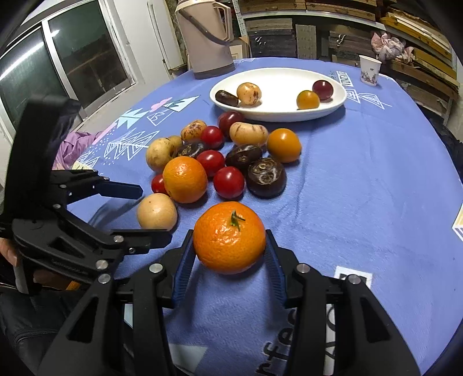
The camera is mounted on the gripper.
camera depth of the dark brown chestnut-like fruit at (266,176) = 16.1 centimetres.
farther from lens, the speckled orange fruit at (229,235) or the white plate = The white plate.
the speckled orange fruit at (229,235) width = 4.2 centimetres.
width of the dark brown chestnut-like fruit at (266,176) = 3.8 centimetres.
